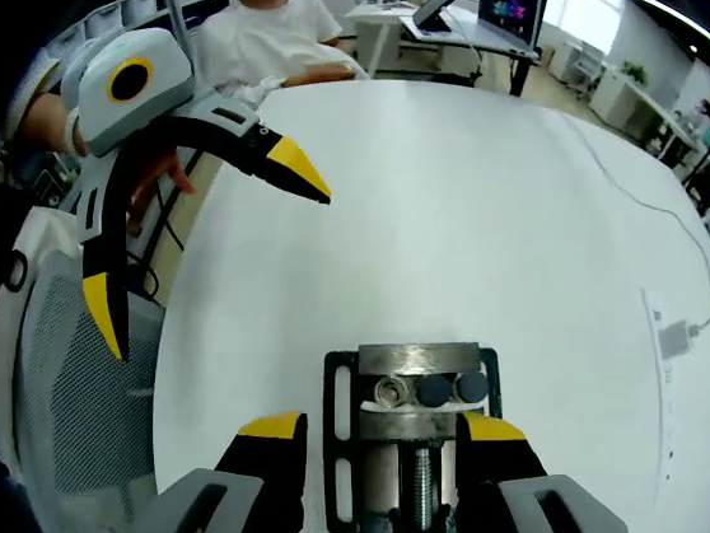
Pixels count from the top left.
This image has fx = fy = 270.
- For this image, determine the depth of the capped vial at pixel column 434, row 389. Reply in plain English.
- I'd say 12.8 cm.
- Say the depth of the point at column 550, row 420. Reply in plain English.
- Roughly 15.6 cm from the viewpoint.
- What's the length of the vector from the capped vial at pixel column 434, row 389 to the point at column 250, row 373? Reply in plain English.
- That's roughly 15.2 cm.
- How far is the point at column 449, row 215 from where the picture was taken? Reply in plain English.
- Roughly 26.3 cm.
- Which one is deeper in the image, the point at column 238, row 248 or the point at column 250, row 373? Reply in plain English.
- The point at column 238, row 248 lies farther out.
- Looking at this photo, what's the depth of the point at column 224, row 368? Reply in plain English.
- Its depth is about 20.4 cm.
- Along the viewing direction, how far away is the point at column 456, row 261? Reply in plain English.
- Around 23.7 cm.
